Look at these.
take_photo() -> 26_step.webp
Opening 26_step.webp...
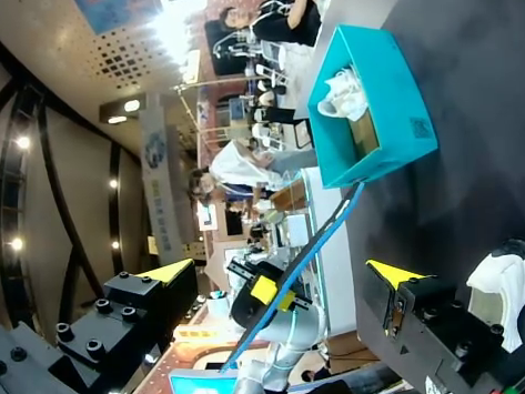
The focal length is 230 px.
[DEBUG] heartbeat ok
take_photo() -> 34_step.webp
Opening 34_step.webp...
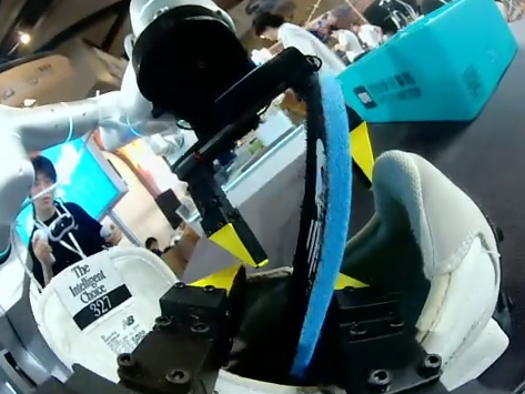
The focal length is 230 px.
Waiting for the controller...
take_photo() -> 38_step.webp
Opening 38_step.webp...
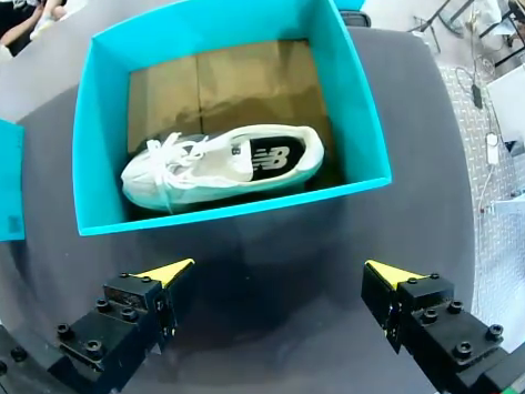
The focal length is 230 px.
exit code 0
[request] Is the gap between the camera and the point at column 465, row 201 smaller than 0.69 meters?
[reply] Yes.
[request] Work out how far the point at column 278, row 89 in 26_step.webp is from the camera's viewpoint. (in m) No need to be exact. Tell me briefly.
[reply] It's about 5.0 meters away.
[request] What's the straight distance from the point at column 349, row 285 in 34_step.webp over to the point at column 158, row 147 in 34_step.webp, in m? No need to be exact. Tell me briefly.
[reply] I get 1.3 meters.
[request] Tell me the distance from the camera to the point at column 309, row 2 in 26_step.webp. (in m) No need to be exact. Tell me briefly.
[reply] Close to 1.1 meters.
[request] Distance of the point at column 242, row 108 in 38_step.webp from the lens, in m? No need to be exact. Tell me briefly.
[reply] It's 0.4 meters away.
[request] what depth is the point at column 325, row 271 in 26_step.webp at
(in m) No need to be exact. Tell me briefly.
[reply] Around 1.3 meters.
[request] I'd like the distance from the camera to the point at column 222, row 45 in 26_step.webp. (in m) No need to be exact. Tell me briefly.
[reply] Depth: 5.0 meters.
